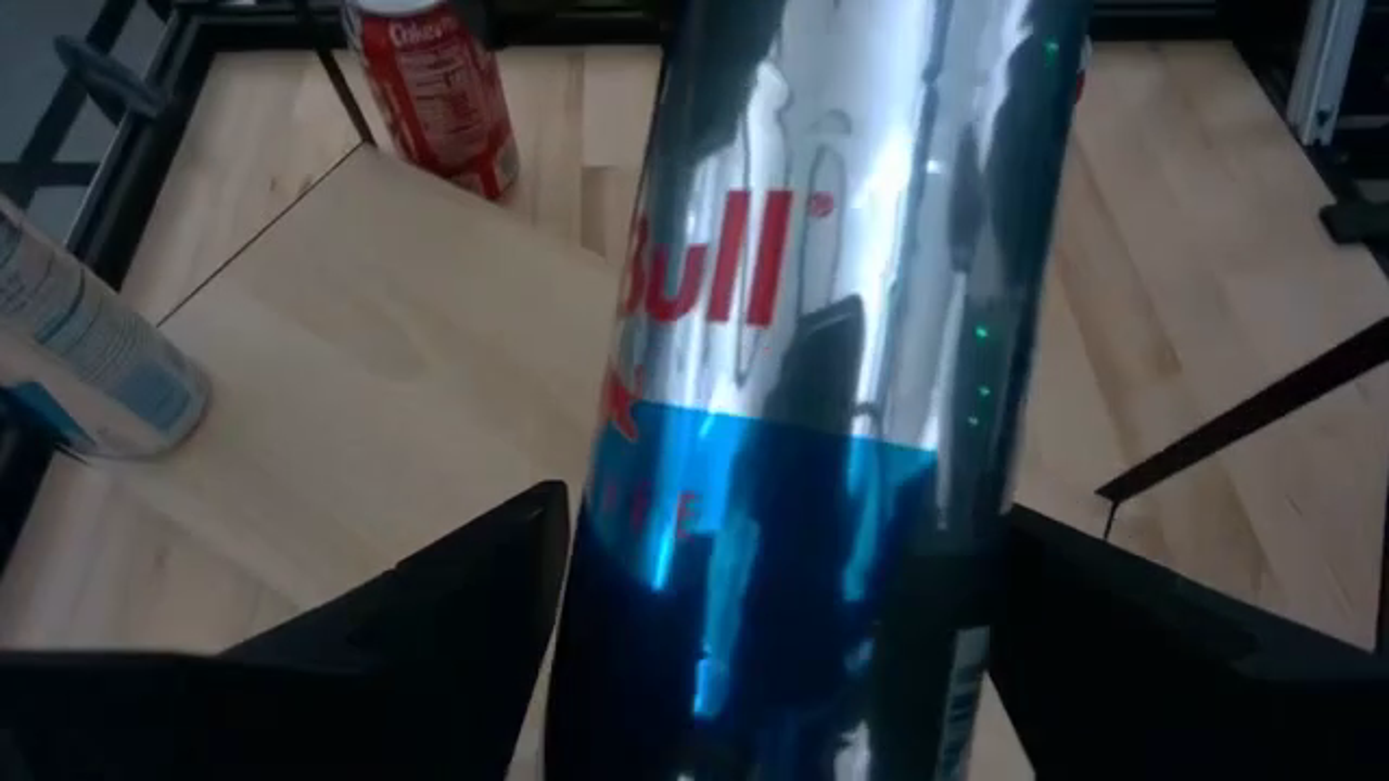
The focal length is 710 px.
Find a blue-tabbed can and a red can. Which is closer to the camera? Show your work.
Blue-tabbed can: at (773, 647), depth ≈ 7.3 cm
Red can: at (426, 61), depth ≈ 32.3 cm
Depths: 7.3 < 32.3
Closer: blue-tabbed can
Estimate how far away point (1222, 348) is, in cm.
38.1
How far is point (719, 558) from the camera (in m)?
0.075
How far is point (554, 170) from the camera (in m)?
0.425
